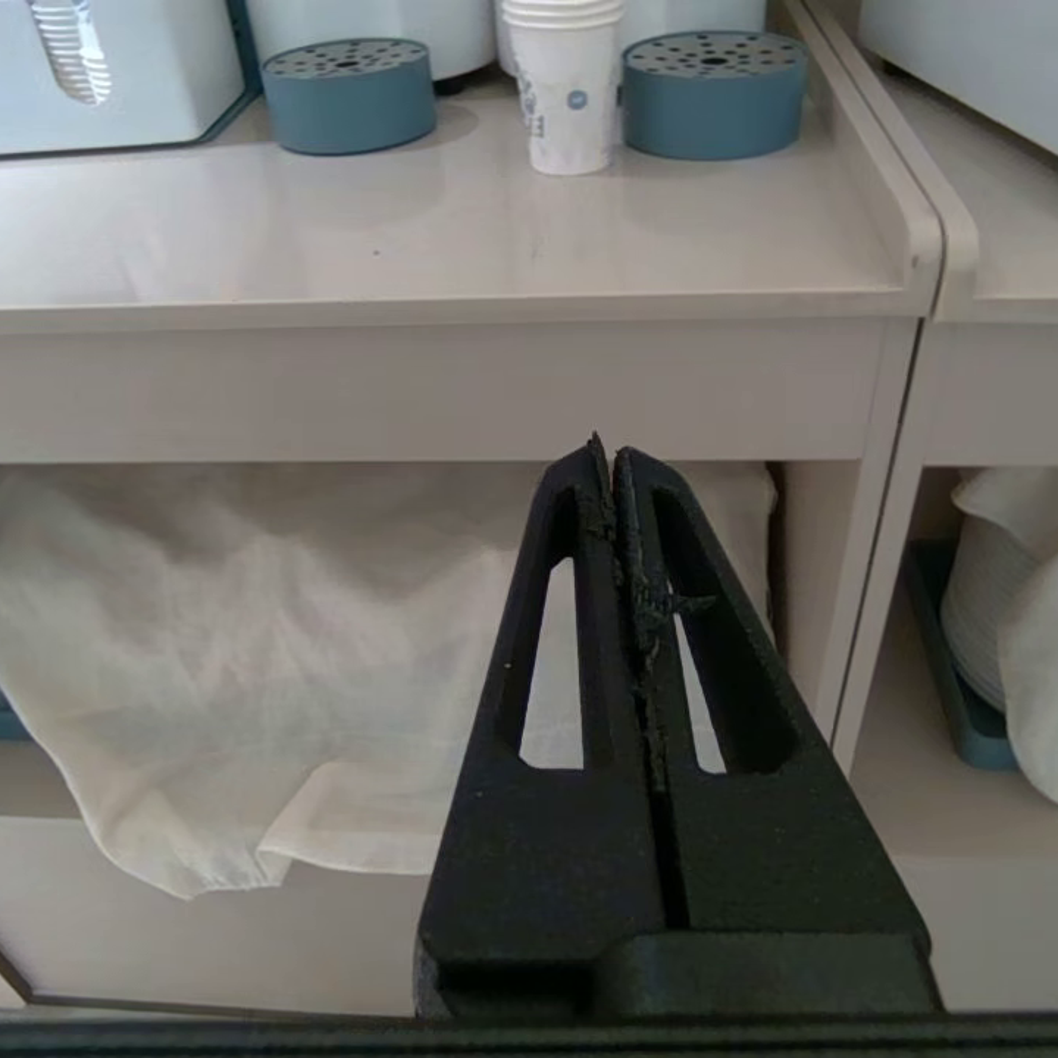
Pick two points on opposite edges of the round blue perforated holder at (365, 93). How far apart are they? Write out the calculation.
Real size ≈ 11.1 cm
Edge pixels: (271, 109), (431, 83)
Size in the image = √((431 − 271)² + (109 − 83)²) = 162 px
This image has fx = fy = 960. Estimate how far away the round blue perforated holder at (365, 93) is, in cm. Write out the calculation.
Distance = focal length × real size ÷ size in the image = 960 × 11.1 ÷ 162 = 65.8 cm
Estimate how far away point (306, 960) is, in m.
0.96
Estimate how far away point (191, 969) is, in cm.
99.6
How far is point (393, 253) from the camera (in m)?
0.52
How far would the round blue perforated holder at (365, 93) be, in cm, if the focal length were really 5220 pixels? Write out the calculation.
Distance = focal length × real size ÷ size in the image = 5220 × 11.1 ÷ 162 = 357.7 cm
